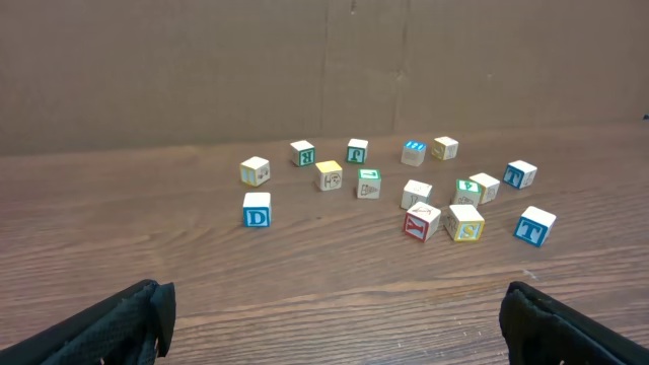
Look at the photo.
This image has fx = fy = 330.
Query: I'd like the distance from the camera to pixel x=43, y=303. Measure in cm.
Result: Approximately 28.8 centimeters.
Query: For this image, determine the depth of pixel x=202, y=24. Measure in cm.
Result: Pixel x=202, y=24 sits about 50.7 centimeters away.
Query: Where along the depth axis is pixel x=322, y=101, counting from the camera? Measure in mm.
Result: Pixel x=322, y=101 sits about 605 millimeters away.
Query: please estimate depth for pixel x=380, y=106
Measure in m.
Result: That's 0.633 meters.
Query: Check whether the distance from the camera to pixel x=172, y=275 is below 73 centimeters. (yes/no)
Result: Yes
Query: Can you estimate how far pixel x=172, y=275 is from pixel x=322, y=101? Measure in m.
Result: They're about 0.398 meters apart.
